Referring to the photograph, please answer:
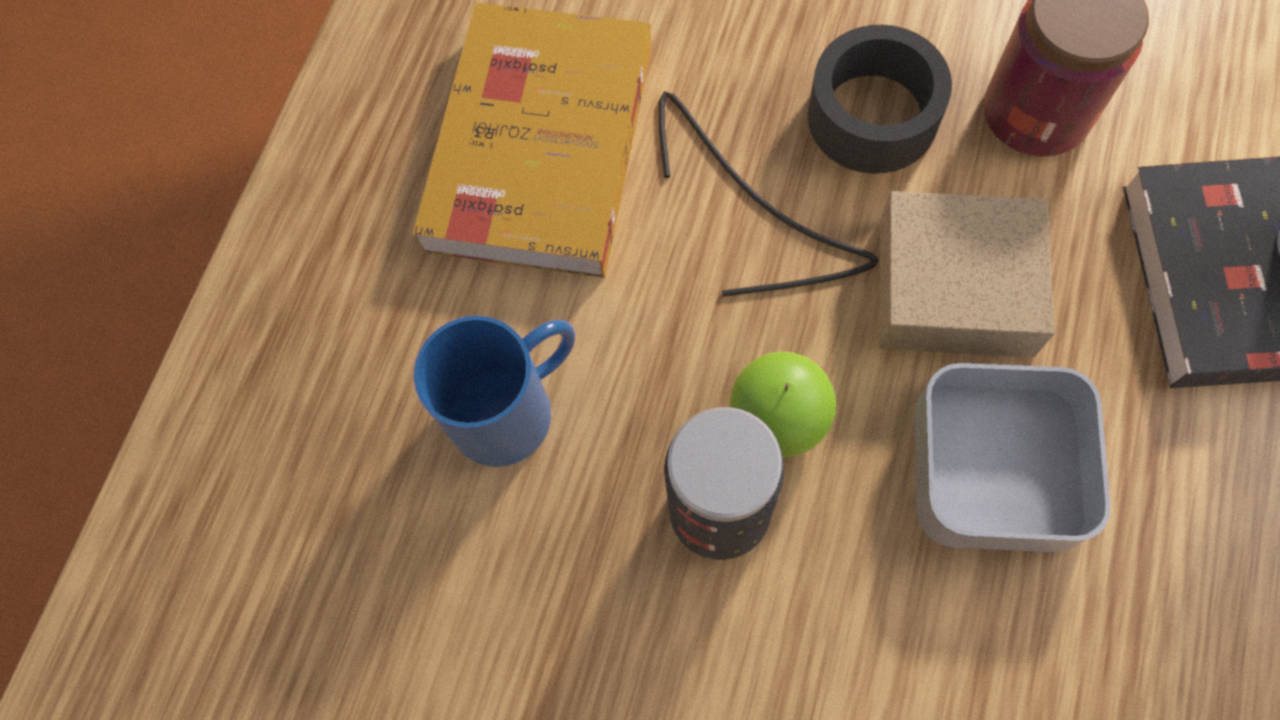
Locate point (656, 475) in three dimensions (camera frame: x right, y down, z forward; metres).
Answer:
(0.012, 0.082, 0.758)

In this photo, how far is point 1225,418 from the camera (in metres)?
0.751

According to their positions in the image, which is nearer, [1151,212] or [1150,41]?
[1151,212]

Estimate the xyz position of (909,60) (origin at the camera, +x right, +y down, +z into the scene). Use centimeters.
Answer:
(20.8, -23.1, 82.4)

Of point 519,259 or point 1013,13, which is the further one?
point 1013,13

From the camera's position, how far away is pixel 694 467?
2.020ft

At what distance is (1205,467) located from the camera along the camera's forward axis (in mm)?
740

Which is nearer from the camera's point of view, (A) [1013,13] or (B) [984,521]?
(B) [984,521]

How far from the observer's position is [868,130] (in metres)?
0.788

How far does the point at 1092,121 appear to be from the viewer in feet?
2.587

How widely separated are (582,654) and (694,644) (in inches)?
2.97

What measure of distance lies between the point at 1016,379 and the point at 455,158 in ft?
1.449

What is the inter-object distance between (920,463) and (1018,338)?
0.363 feet

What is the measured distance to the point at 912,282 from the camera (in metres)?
0.746

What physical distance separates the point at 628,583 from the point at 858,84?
17.09 inches

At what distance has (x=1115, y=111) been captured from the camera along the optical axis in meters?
0.838

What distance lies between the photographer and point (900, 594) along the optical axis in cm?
72.2

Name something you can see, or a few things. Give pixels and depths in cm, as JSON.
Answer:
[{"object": "tray", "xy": [1010, 458], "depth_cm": 74.6}]
